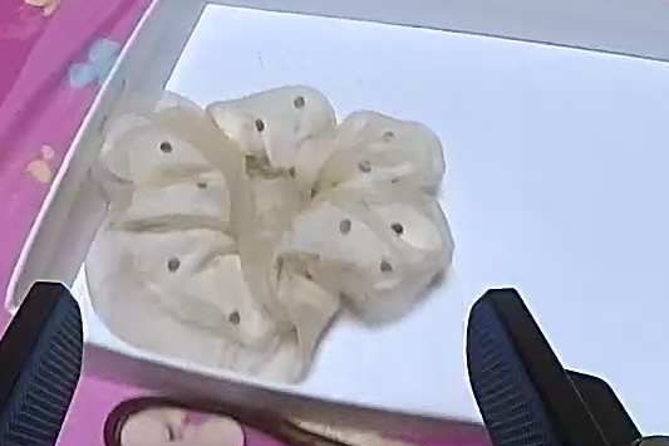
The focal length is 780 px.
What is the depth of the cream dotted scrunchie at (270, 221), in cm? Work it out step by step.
True size ≈ 11.0 cm
Edges: (102, 219), (452, 243)
Apparent size = √((452 - 102)² + (243 - 219)²) = 351 px
Distance from the camera = focal length · true size / apparent size = 780 · 11.0 / 351 = 24.4 cm
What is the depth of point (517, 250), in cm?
26.6
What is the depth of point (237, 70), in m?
0.342
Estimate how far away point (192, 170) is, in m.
0.249
